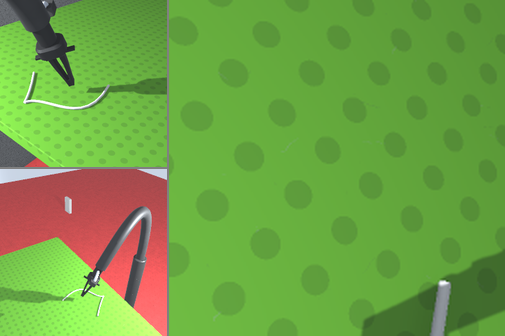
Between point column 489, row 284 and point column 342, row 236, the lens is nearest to point column 342, row 236.
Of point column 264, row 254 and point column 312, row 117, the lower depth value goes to point column 264, row 254.
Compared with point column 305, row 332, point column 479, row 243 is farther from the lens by 6 cm.
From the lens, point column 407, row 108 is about 25 cm away.
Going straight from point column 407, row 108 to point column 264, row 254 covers 12 cm.
